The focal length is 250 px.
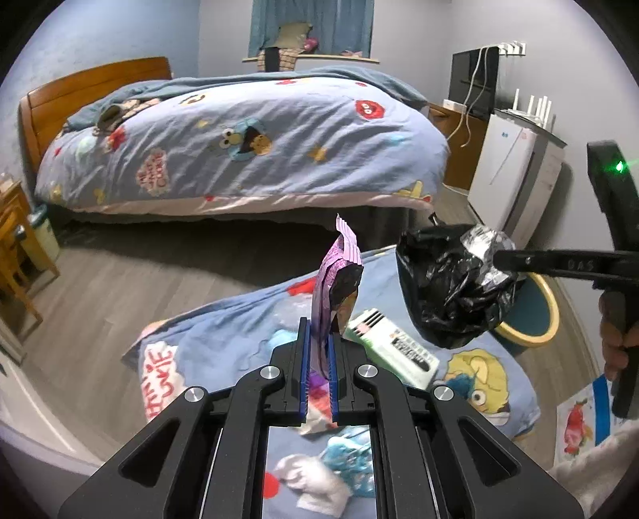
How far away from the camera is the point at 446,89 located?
207.0cm

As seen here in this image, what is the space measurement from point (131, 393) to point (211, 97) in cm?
85.6

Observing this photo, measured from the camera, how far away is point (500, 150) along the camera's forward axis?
2.558 feet

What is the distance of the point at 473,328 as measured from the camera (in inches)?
6.37

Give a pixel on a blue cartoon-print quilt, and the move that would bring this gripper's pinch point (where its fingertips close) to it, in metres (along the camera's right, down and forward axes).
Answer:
[223,339], offset (-0.135, 0.071, 0.183)

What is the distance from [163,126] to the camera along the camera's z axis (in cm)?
55.0

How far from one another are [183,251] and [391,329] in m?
0.76

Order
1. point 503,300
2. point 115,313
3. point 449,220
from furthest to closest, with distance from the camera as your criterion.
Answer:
point 449,220, point 115,313, point 503,300

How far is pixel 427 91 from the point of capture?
2152mm

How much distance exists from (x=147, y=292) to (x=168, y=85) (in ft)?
3.17

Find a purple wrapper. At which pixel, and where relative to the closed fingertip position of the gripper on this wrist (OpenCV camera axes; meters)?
(338,280), offset (0.008, -0.028, -0.024)

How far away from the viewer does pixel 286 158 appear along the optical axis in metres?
0.55

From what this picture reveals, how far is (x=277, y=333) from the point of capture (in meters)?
0.30

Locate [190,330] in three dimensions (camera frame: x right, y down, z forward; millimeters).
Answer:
(-182, 94, 304)

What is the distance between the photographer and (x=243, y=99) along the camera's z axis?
20.85 inches

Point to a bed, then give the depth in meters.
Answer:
(240, 135), 0.542 meters

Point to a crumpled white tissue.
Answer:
(315, 482)

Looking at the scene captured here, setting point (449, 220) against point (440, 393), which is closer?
point (440, 393)

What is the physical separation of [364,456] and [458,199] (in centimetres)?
141.2

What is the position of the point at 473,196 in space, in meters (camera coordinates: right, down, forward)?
(0.806, -0.354, 1.077)

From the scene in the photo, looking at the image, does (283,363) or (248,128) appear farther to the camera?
(248,128)
